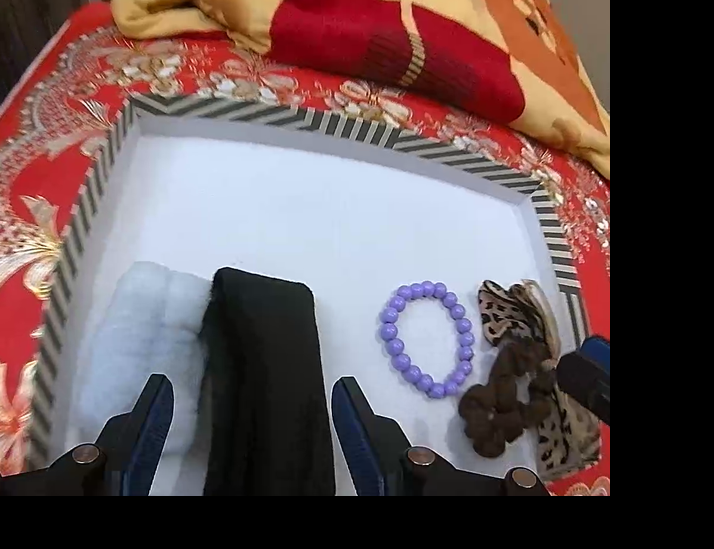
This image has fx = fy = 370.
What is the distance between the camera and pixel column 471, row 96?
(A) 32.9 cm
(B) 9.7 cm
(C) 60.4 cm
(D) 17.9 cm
(A)
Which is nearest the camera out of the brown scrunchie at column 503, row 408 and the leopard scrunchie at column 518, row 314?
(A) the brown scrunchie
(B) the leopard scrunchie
(A)
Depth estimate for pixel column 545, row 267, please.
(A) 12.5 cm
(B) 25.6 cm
(B)
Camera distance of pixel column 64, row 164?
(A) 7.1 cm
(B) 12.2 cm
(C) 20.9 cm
(C)
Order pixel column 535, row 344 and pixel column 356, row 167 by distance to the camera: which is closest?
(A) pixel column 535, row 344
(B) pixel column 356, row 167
(A)
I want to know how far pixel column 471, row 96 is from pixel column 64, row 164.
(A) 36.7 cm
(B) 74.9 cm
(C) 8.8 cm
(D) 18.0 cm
(A)
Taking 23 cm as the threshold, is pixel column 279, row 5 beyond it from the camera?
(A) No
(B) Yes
(B)
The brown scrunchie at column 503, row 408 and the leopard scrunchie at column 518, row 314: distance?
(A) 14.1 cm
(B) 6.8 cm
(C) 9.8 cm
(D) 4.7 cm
(B)
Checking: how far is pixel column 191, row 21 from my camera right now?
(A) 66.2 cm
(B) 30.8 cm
(B)
